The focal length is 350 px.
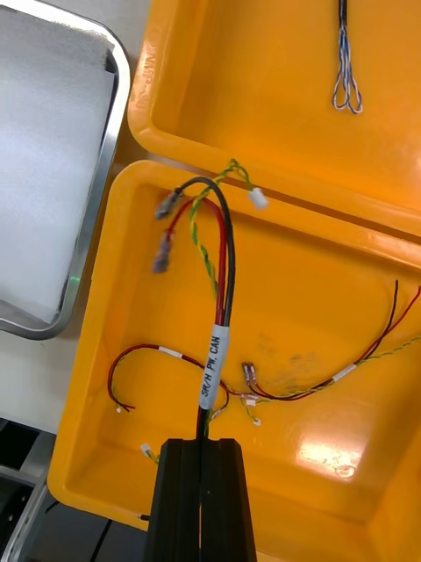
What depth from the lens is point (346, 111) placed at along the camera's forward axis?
0.267 m

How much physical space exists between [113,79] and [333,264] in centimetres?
23.5

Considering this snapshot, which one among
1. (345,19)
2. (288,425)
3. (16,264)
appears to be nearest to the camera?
(345,19)

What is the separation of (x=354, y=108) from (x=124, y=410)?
0.342 meters

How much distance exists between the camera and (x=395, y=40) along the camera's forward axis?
253 mm

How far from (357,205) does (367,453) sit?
25.8cm

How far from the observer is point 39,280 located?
12.56 inches

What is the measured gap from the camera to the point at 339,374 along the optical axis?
0.319 meters

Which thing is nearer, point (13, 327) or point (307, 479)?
point (13, 327)

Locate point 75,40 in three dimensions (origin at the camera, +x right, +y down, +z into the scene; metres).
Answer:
(-0.094, -0.177, 0.253)

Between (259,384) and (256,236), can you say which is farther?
(259,384)

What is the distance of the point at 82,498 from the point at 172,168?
11.47 inches

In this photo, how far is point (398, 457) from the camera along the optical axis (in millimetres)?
340

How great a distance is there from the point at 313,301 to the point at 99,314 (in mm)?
182

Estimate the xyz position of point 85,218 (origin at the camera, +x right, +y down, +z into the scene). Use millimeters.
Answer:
(-94, -50, 278)

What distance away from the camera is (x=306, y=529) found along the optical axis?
33.8 cm

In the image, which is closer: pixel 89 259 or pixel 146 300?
pixel 89 259

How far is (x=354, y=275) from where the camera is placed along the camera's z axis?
299mm

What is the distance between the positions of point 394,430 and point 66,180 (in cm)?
38.3

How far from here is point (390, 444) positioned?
0.337m

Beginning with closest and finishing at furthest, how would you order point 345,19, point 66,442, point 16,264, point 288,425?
point 345,19 < point 66,442 < point 16,264 < point 288,425

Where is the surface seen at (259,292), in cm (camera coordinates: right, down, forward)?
(5.0, 1.1, 31.0)

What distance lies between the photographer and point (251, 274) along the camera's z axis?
1.005 ft
